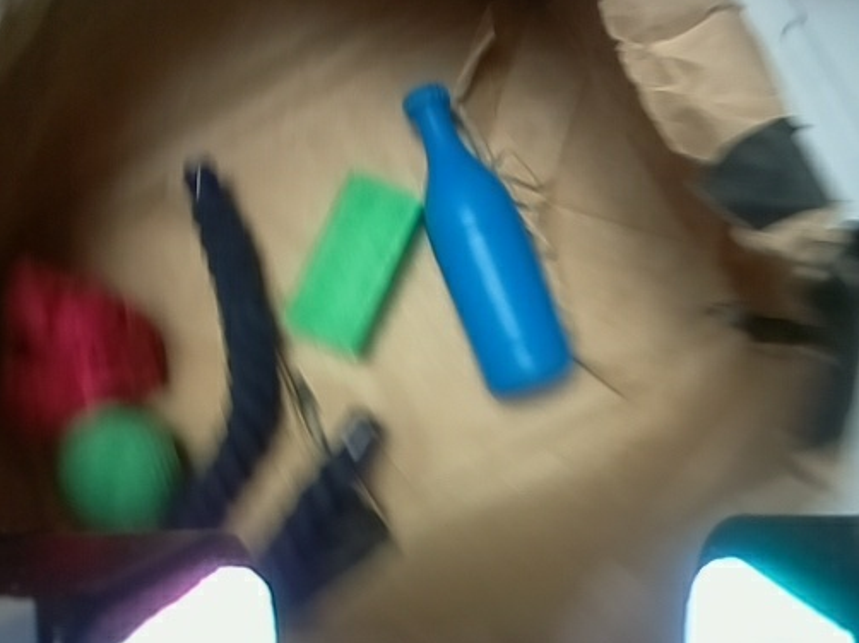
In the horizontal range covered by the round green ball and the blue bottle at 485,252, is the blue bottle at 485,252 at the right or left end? right
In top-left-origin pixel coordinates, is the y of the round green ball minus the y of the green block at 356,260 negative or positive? positive
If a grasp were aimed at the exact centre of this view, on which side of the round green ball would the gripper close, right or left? right
